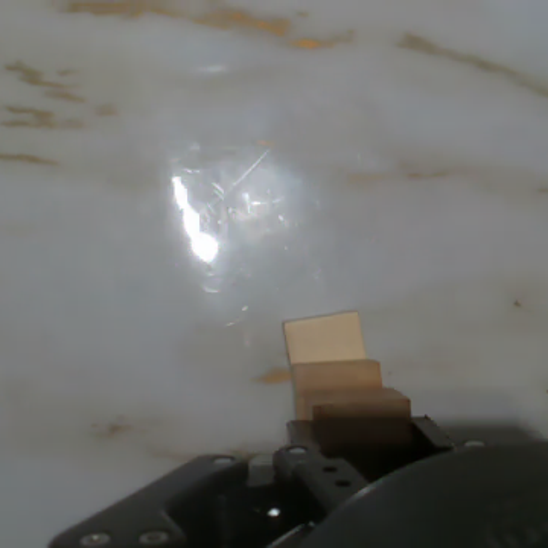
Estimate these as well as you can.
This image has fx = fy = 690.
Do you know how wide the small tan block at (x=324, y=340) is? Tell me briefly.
0.7 inches or so.

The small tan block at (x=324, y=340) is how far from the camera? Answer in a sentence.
It's 11.5 inches away.

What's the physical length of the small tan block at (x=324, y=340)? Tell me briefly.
close to 1.3 inches

